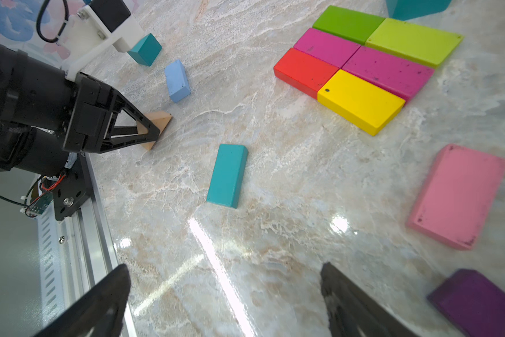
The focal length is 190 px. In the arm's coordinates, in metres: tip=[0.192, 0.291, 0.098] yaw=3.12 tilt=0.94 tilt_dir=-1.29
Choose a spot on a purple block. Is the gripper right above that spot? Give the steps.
Purple block: at (395, 74)
Where the gripper would land: (266, 267)
Offset right in the picture: about 0.125 m
Offset up in the picture: about 0.142 m
Picture right, in the arm's axes = (cos(yaw), sin(yaw)) = (cos(3.12), sin(3.12)) = (-1.000, 0.022)
Picture up, in the arm's axes = (-sin(yaw), cos(yaw)) = (-0.022, -1.000)
Move = offset right * picture right + offset up * picture up = 0.125 * (-1.000, 0.022) + 0.142 * (-0.022, -1.000) = (-0.128, -0.139) m
Target = tip + move = (0.192, 0.291) + (-0.128, -0.139) = (0.064, 0.152) m
Distance to move = sqrt((-0.128)^2 + (-0.139)^2) = 0.189 m
Lined up (within 0.02 m)? 0.189 >= 0.02, so no
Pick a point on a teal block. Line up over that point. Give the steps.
Teal block: at (226, 184)
Where the gripper would land: (266, 267)
Offset right in the picture: about -0.033 m
Offset up in the picture: about 0.068 m
Picture right, in the arm's axes = (cos(yaw), sin(yaw)) = (cos(3.12), sin(3.12)) = (-1.000, 0.022)
Picture up, in the arm's axes = (-sin(yaw), cos(yaw)) = (-0.022, -1.000)
Move = offset right * picture right + offset up * picture up = -0.033 * (-1.000, 0.022) + 0.068 * (-0.022, -1.000) = (0.032, -0.069) m
Target = tip + move = (0.192, 0.291) + (0.032, -0.069) = (0.224, 0.222) m
Distance to move = sqrt(0.032^2 + (-0.069)^2) = 0.076 m
Lined up before the move (within 0.02 m)? 0.076 >= 0.02, so no
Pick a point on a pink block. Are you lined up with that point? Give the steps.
Pink block: at (322, 45)
Where the gripper would land: (266, 267)
Offset right in the picture: about 0.077 m
Offset up in the picture: about 0.197 m
Picture right, in the arm's axes = (cos(yaw), sin(yaw)) = (cos(3.12), sin(3.12)) = (-1.000, 0.022)
Picture up, in the arm's axes = (-sin(yaw), cos(yaw)) = (-0.022, -1.000)
Move = offset right * picture right + offset up * picture up = 0.077 * (-1.000, 0.022) + 0.197 * (-0.022, -1.000) = (-0.081, -0.195) m
Target = tip + move = (0.192, 0.291) + (-0.081, -0.195) = (0.111, 0.096) m
Distance to move = sqrt((-0.081)^2 + (-0.195)^2) = 0.211 m
Lined up (within 0.02 m)? 0.211 >= 0.02, so no
